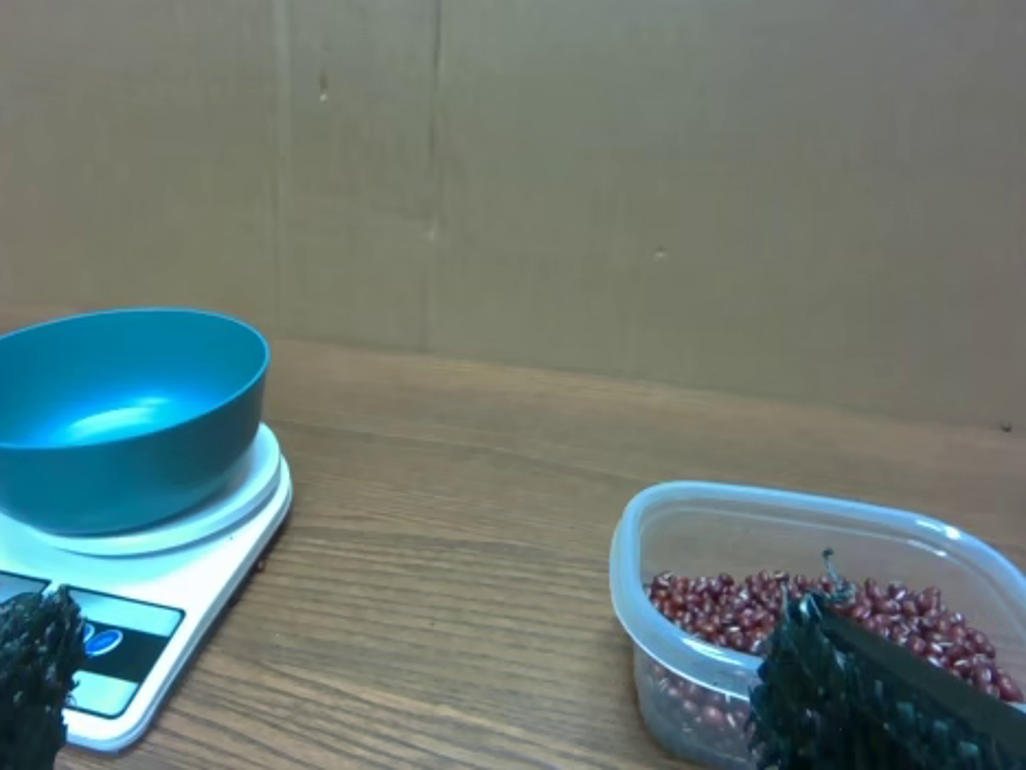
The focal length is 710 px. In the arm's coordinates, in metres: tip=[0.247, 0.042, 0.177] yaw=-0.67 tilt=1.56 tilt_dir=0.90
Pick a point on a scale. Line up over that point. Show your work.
Scale: at (154, 580)
Going straight down, the gripper lands: below the image
Gap right in the image: about -0.126 m
Gap up in the image: about 0.193 m
Image right, in the arm's axes = (cos(yaw), sin(yaw)) = (cos(-0.67), sin(-0.67)) = (0.784, -0.621)
Image up, in the arm's axes = (-sin(yaw), cos(yaw)) = (0.621, 0.784)
Move = gap right * image right + gap up * image up = -0.126 * (0.784, -0.621) + 0.193 * (0.621, 0.784) = (0.021, 0.230) m
Goal = tip + move = (0.247, 0.042) + (0.021, 0.230) = (0.268, 0.272) m
Length of the move = sqrt(0.021^2 + 0.230^2) = 0.231 m
Lined up before the move (within 0.02 m)? 0.231 >= 0.02, so no
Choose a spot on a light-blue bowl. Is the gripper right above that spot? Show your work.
Light-blue bowl: at (90, 415)
Going straight down, the gripper lands: below the image
Gap right in the image: about -0.203 m
Gap up in the image: about 0.310 m
Image right, in the arm's axes = (cos(yaw), sin(yaw)) = (cos(-0.67), sin(-0.67)) = (0.784, -0.621)
Image up, in the arm's axes = (-sin(yaw), cos(yaw)) = (0.621, 0.784)
Move = gap right * image right + gap up * image up = -0.203 * (0.784, -0.621) + 0.310 * (0.621, 0.784) = (0.033, 0.369) m
Goal = tip + move = (0.247, 0.042) + (0.033, 0.369) = (0.280, 0.411) m
Length of the move = sqrt(0.033^2 + 0.369^2) = 0.370 m
Lined up (within 0.02 m)? 0.370 >= 0.02, so no
